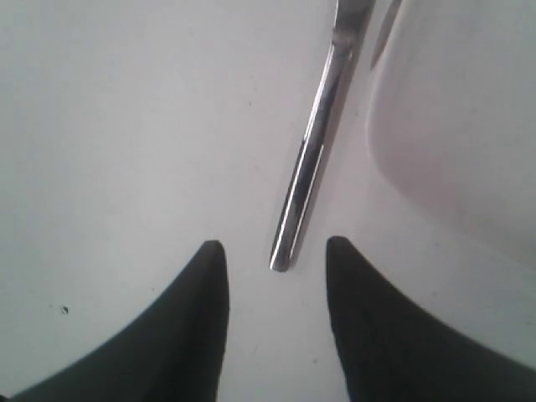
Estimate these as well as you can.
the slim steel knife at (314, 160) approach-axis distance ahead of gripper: 7.4 cm.
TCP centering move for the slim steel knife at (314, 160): 2.0 cm to the right and 2.0 cm up.
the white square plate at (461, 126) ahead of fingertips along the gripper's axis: 6.4 cm.
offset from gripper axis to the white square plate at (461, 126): 7.7 cm to the right and 3.7 cm up.
